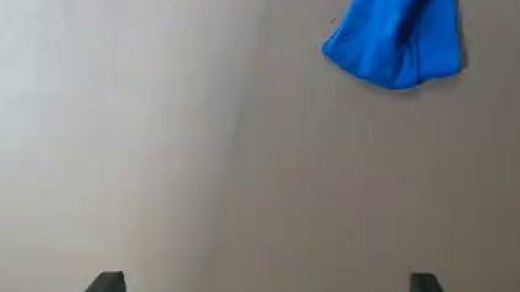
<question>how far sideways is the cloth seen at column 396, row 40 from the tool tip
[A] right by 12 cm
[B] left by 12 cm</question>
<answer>A</answer>
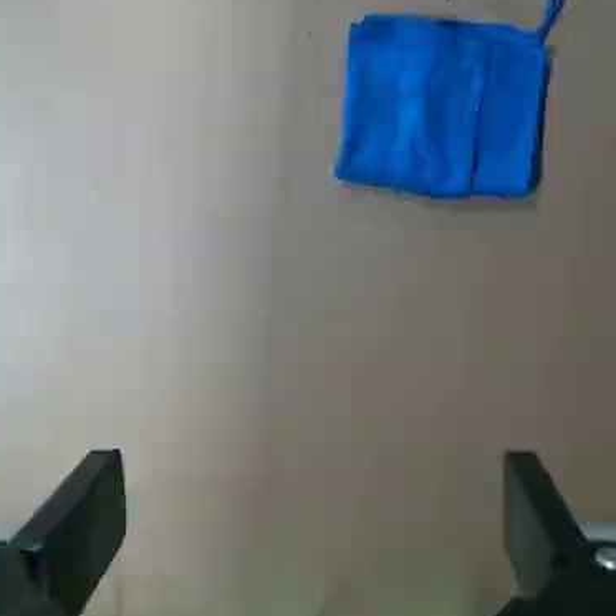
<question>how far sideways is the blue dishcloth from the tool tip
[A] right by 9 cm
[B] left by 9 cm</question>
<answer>A</answer>
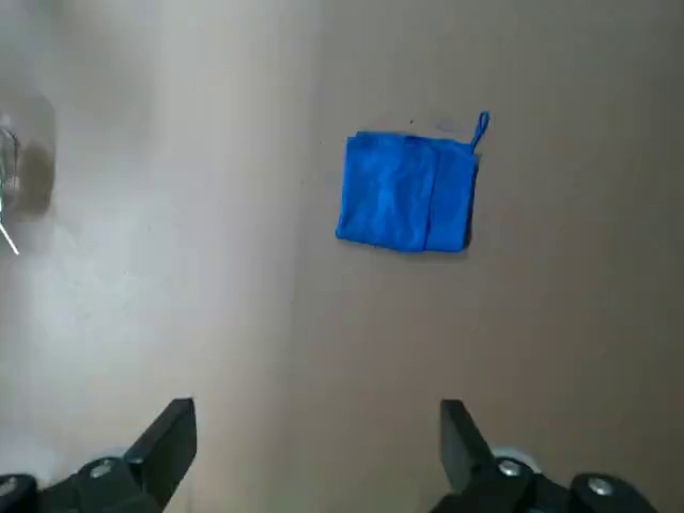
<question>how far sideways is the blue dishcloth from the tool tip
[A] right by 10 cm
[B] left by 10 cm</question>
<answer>A</answer>
